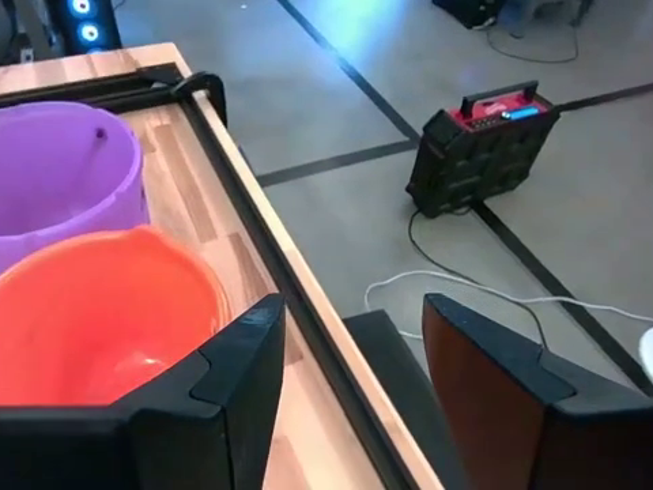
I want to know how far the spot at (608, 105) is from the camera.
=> 96.4 in
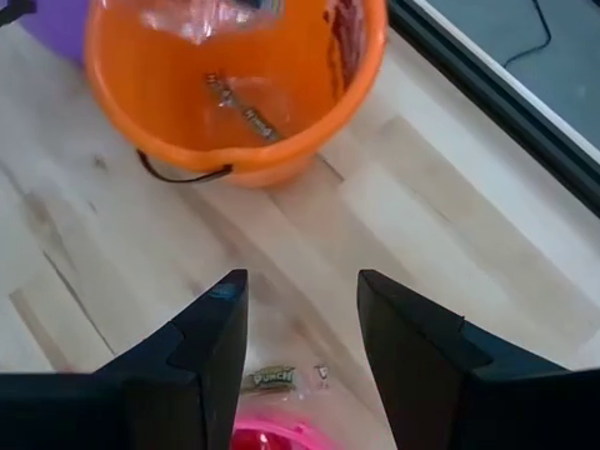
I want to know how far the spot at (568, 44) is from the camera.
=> 51.0 in
